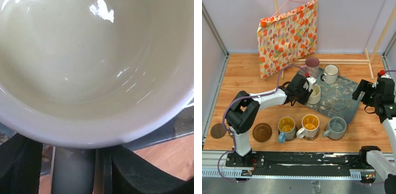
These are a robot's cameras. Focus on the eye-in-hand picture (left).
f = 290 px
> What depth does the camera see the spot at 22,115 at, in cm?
Approximately 9.4 cm.
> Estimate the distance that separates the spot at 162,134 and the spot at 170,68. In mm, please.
Approximately 78 mm.
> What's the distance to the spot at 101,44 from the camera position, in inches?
Approximately 5.1 in.
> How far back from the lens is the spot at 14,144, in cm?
Approximately 10.1 cm.
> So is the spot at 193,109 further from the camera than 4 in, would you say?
Yes.
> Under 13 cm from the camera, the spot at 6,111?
Yes.
